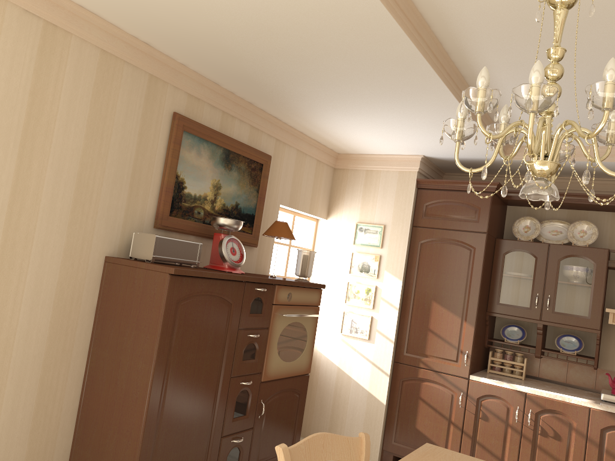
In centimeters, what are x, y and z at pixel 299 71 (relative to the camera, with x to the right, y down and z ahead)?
(-4, -87, 291)

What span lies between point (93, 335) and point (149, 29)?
1.58 meters

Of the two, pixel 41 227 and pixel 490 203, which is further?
pixel 490 203

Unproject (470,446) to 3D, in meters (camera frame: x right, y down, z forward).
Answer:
(1.20, 1.59, 3.93)

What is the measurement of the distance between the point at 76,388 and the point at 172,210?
109 cm

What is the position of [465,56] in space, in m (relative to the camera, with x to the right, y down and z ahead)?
(0.79, -0.87, 2.65)

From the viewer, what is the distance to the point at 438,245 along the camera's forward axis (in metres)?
4.27

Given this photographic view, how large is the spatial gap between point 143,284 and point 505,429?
2794mm

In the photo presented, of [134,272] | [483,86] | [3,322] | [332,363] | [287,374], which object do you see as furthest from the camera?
[332,363]

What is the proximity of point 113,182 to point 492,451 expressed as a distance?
3183mm

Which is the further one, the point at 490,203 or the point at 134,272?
the point at 490,203

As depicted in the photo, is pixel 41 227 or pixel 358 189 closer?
pixel 41 227

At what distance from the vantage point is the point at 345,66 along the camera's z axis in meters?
2.76

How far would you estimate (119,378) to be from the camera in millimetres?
2616

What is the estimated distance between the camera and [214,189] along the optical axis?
3444 mm

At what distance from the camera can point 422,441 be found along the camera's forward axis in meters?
4.12

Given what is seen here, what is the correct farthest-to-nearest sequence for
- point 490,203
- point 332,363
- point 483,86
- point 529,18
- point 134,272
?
1. point 332,363
2. point 490,203
3. point 134,272
4. point 529,18
5. point 483,86

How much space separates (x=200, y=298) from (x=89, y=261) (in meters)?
0.59

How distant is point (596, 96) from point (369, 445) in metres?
1.49

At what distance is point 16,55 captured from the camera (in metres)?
2.32

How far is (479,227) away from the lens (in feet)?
13.5

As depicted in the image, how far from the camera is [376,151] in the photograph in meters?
4.47

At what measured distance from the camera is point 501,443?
383cm
